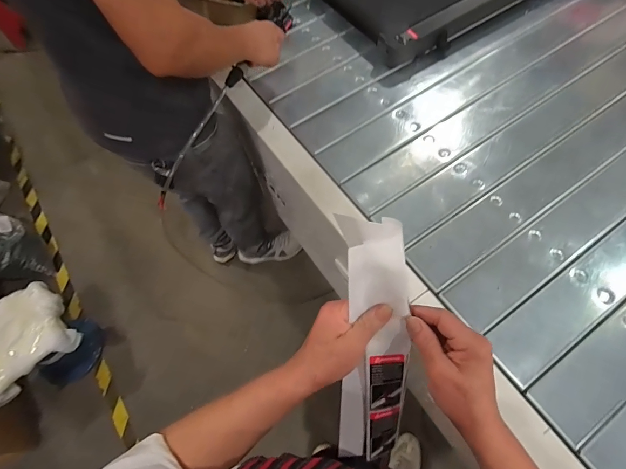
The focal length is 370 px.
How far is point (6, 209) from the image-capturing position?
1.826 m

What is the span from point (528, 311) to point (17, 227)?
6.094ft

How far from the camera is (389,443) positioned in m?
0.402

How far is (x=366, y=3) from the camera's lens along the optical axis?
1164 millimetres

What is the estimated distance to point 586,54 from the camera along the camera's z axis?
37.82 inches

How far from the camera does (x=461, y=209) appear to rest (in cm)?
74.5

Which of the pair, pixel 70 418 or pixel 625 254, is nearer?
pixel 625 254

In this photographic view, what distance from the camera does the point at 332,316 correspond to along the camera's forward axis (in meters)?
0.337

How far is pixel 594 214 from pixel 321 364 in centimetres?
67.3

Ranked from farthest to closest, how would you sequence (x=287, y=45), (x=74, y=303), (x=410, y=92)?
1. (x=74, y=303)
2. (x=287, y=45)
3. (x=410, y=92)

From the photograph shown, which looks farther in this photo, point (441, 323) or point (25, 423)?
point (25, 423)

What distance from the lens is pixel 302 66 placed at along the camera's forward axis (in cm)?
101.1

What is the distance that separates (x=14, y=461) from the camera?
1.183 metres

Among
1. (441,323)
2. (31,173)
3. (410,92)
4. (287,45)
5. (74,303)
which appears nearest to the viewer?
(441,323)

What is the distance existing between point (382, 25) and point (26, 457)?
71.10 inches

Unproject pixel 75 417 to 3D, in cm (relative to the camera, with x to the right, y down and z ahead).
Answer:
(-83.1, 64.6, 134.3)

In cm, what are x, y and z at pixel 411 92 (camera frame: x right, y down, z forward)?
(25.4, -36.3, 92.5)

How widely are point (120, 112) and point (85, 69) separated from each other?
0.105 metres

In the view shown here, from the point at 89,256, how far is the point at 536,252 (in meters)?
1.773

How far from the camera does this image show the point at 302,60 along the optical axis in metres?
1.021

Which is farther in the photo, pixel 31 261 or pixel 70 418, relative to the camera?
pixel 31 261

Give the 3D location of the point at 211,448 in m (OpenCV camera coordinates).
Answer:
(-0.094, 0.201, 0.351)

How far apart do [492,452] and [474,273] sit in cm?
42.0
